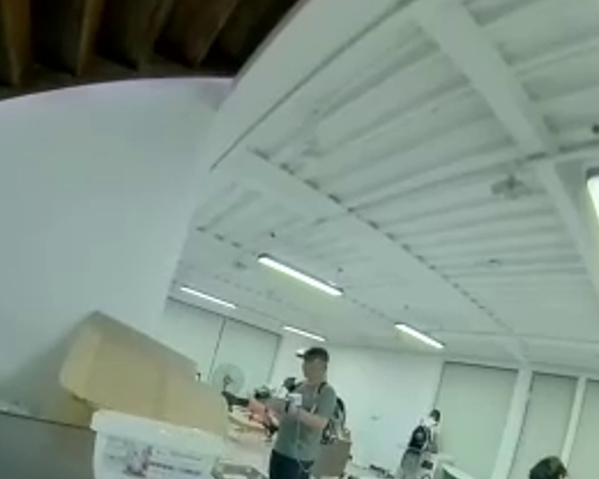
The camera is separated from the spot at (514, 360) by 178.4 inches.
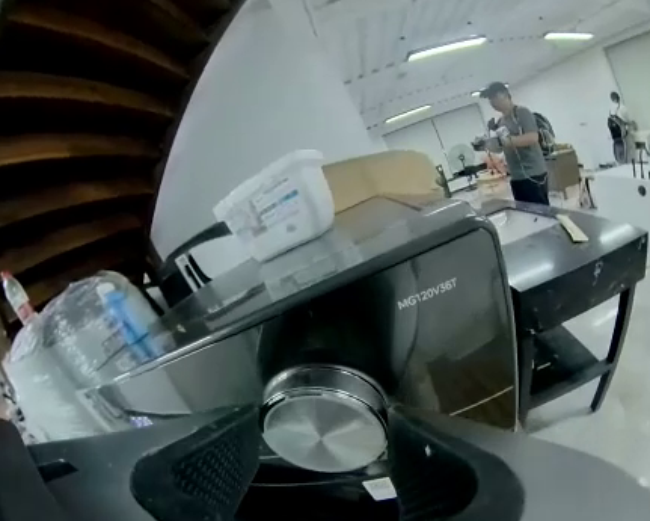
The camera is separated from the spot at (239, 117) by 53.0 inches.
